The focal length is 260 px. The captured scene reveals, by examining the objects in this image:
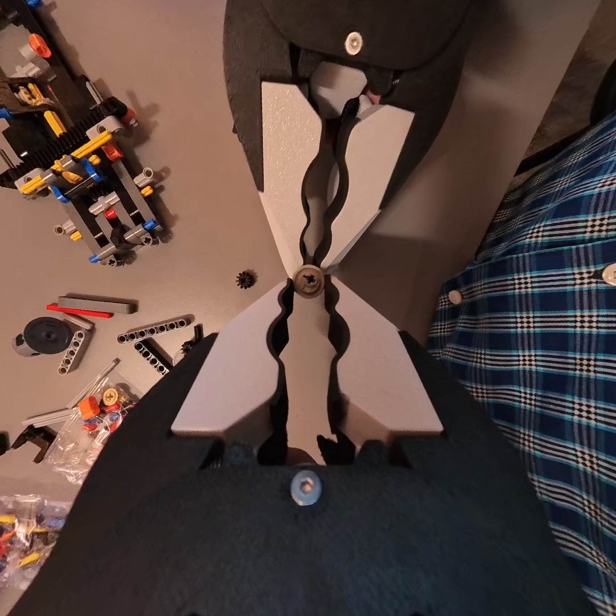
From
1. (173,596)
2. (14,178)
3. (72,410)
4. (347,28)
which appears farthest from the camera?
(72,410)

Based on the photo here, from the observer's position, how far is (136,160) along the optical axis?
0.192m

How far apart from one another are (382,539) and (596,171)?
0.596 ft

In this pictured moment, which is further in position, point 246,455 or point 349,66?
point 349,66

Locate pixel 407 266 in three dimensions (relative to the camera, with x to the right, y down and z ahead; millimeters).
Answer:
(79, -33, 206)

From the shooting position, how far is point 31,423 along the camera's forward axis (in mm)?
211

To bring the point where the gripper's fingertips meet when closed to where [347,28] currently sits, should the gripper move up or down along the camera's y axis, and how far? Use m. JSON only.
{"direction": "up", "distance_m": 0.080}

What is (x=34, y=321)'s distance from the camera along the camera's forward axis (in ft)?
0.610

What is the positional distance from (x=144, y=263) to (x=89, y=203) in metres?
0.056

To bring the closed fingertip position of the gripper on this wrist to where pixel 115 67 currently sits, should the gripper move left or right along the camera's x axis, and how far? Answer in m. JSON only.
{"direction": "left", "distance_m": 0.137}

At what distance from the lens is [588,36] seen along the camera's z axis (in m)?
0.883

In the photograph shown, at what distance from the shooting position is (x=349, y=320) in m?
0.100

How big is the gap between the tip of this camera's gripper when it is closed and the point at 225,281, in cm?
8.4

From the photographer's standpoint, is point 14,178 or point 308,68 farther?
point 14,178

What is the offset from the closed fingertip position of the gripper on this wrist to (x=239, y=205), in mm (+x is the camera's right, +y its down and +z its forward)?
(-52, -63, 46)

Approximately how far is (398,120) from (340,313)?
84 mm

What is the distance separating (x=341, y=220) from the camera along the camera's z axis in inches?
5.24

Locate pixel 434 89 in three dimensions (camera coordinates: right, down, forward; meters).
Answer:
(0.050, -0.087, 0.102)

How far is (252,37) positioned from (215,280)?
0.145 m

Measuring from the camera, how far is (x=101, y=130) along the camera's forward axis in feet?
0.561

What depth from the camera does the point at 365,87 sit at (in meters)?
0.112

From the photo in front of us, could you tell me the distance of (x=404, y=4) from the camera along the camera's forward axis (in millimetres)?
86

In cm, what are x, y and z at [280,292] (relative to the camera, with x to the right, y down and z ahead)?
(-1.2, -0.7, 11.8)

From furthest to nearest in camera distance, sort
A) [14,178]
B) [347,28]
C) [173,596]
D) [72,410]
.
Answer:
[72,410] → [14,178] → [347,28] → [173,596]

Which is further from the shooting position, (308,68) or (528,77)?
(528,77)

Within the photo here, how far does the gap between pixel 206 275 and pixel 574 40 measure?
1.054 ft

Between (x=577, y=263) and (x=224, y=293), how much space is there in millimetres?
210
